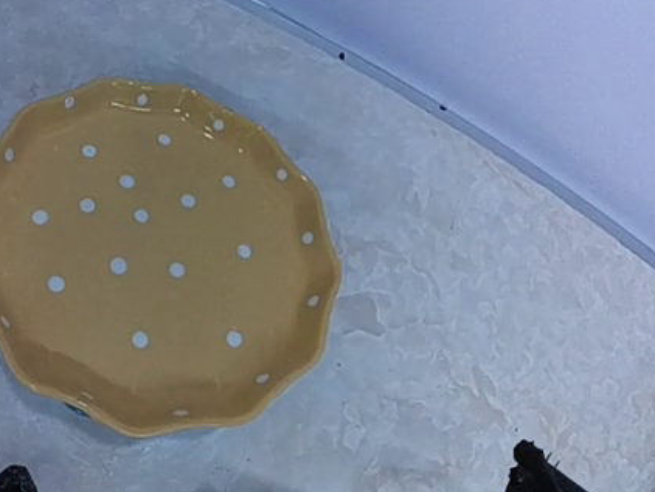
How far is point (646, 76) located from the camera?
1.250 feet

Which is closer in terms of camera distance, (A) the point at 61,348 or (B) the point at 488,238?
(A) the point at 61,348

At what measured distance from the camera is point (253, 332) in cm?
27.3

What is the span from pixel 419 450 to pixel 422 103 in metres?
0.291

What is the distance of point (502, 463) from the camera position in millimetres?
366

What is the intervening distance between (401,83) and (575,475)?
364 mm

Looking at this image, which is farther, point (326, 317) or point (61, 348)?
point (326, 317)

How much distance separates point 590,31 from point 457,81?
0.418 feet

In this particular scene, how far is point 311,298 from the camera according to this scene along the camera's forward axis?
29.5 cm

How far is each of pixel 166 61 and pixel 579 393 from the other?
0.417m

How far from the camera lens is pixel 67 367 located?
8.59 inches

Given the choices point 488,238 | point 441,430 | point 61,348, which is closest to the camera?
point 61,348

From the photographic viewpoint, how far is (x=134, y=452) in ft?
0.880

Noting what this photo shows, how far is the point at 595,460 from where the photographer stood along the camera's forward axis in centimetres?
40.8

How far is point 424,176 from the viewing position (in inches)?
16.57

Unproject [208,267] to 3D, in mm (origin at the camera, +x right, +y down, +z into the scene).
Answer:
(-60, 11, 276)

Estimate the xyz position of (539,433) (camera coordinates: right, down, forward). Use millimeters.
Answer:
(166, 145, 390)

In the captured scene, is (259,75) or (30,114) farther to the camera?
(259,75)

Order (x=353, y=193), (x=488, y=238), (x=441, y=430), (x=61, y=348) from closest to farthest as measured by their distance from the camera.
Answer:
(x=61, y=348) → (x=441, y=430) → (x=353, y=193) → (x=488, y=238)

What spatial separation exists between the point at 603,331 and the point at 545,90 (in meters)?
0.220

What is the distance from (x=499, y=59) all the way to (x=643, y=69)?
122 mm

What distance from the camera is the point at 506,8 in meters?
0.373

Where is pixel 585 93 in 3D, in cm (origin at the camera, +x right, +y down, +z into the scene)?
(22.1, -12.5, 41.9)
